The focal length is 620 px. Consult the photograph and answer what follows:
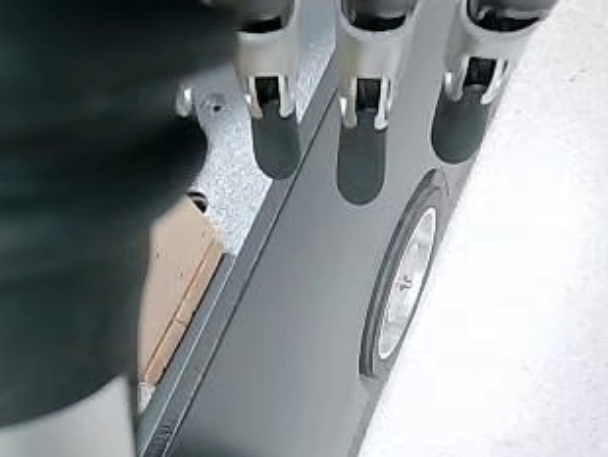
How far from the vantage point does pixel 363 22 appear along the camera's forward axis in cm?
15.6

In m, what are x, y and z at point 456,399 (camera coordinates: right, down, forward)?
(0.167, 0.188, 0.667)

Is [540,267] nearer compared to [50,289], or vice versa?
[50,289]

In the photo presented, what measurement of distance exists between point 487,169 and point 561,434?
1.106 feet

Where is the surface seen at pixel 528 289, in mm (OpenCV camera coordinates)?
(254, 70, 708)

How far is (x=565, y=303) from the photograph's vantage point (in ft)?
2.257

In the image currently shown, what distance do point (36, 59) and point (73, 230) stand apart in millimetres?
14

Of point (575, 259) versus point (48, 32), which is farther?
point (575, 259)

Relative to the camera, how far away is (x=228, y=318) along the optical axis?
29.2 centimetres

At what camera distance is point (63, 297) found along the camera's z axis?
2.27 inches

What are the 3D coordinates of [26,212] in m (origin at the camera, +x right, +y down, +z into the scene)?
(-0.024, -0.001, 0.053)

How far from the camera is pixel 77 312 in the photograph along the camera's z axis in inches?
2.34

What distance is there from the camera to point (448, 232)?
77.6 cm

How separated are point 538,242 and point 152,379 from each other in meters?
0.588

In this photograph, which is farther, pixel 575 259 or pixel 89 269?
pixel 575 259

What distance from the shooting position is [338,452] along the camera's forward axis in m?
0.579

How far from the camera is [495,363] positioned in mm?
675

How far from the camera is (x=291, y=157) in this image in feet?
0.664

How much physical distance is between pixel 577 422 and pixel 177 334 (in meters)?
0.514

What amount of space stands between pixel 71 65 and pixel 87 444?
4.0cm
